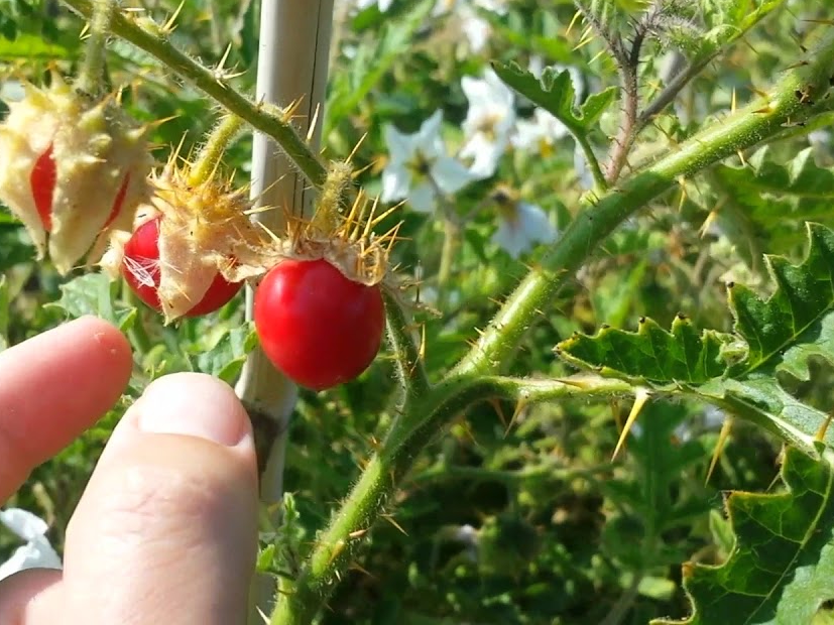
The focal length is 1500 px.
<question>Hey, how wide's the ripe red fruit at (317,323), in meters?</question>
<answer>roughly 0.018 m</answer>
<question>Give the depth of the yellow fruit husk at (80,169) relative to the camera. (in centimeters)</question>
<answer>18.3 cm, roughly.</answer>
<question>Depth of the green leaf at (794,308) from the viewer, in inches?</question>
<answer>The camera is 7.7 in from the green leaf at (794,308).</answer>
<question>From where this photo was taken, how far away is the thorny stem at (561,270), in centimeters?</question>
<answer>I'd say 20.7 cm.</answer>
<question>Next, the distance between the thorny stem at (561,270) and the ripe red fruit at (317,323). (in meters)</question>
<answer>It's about 0.036 m.</answer>
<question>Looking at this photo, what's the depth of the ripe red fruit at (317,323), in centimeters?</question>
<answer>The depth is 19.6 cm.</answer>
